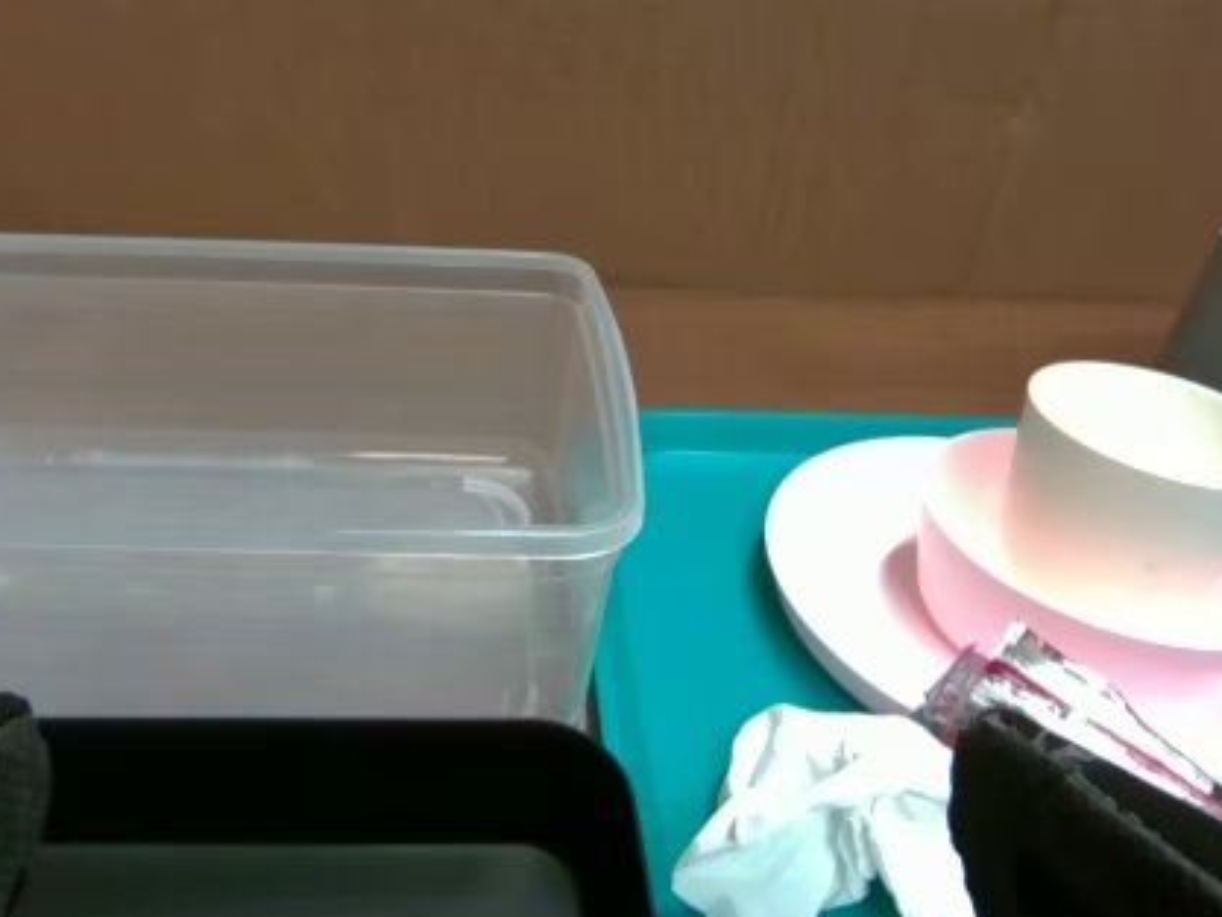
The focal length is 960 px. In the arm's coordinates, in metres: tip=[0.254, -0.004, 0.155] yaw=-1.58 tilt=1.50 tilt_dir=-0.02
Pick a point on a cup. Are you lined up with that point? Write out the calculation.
Cup: pixel (1150, 481)
Going straight down, the gripper lands: below the image
Offset right in the image ≈ 0.195 m
Offset up in the image ≈ 0.163 m
Image right, in the arm's axes = (cos(yaw), sin(yaw)) = (cos(-1.58), sin(-1.58)) = (-0.009, -1.000)
Image up, in the arm's axes = (-sin(yaw), cos(yaw)) = (1.000, -0.009)
Move = offset right × image right + offset up × image up = 0.195 × (-0.009, -1.000) + 0.163 × (1.000, -0.009) = (0.161, -0.196) m
Target = tip + move = (0.254, -0.004) + (0.161, -0.196) = (0.415, -0.200) m
Distance to move = √(0.161² + (-0.196)²) = 0.254 m
Lined up (within 0.02 m)? 0.254 ≥ 0.02, so no
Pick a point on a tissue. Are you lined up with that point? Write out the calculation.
Tissue: pixel (810, 807)
Going straight down, the gripper lands: below the image
Offset right in the image ≈ 0.080 m
Offset up in the image ≈ 0.082 m
Image right, in the arm's axes = (cos(yaw), sin(yaw)) = (cos(-1.58), sin(-1.58)) = (-0.009, -1.000)
Image up, in the arm's axes = (-sin(yaw), cos(yaw)) = (1.000, -0.009)
Move = offset right × image right + offset up × image up = 0.080 × (-0.009, -1.000) + 0.082 × (1.000, -0.009) = (0.081, -0.081) m
Target = tip + move = (0.254, -0.004) + (0.081, -0.081) = (0.335, -0.085) m
Distance to move = √(0.081² + (-0.081)²) = 0.115 m
Lined up (within 0.02 m)? 0.115 ≥ 0.02, so no
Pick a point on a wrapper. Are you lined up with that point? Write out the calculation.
Wrapper: pixel (1059, 689)
Going straight down, the gripper lands: below the image
Offset right in the image ≈ 0.149 m
Offset up in the image ≈ 0.108 m
Image right, in the arm's axes = (cos(yaw), sin(yaw)) = (cos(-1.58), sin(-1.58)) = (-0.009, -1.000)
Image up, in the arm's axes = (-sin(yaw), cos(yaw)) = (1.000, -0.009)
Move = offset right × image right + offset up × image up = 0.149 × (-0.009, -1.000) + 0.108 × (1.000, -0.009) = (0.107, -0.150) m
Target = tip + move = (0.254, -0.004) + (0.107, -0.150) = (0.361, -0.154) m
Distance to move = √(0.107² + (-0.150)²) = 0.184 m
Lined up (within 0.02 m)? 0.184 ≥ 0.02, so no
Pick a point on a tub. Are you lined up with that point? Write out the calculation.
Tub: pixel (150, 470)
Going straight down, the gripper lands: below the image
Offset right in the image ≈ -0.144 m
Offset up in the image ≈ 0.280 m
Image right, in the arm's axes = (cos(yaw), sin(yaw)) = (cos(-1.58), sin(-1.58)) = (-0.009, -1.000)
Image up, in the arm's axes = (-sin(yaw), cos(yaw)) = (1.000, -0.009)
Move = offset right × image right + offset up × image up = -0.144 × (-0.009, -1.000) + 0.280 × (1.000, -0.009) = (0.281, 0.141) m
Target = tip + move = (0.254, -0.004) + (0.281, 0.141) = (0.535, 0.137) m
Distance to move = √(0.281² + 0.141²) = 0.314 m
Lined up (within 0.02 m)? 0.314 ≥ 0.02, so no
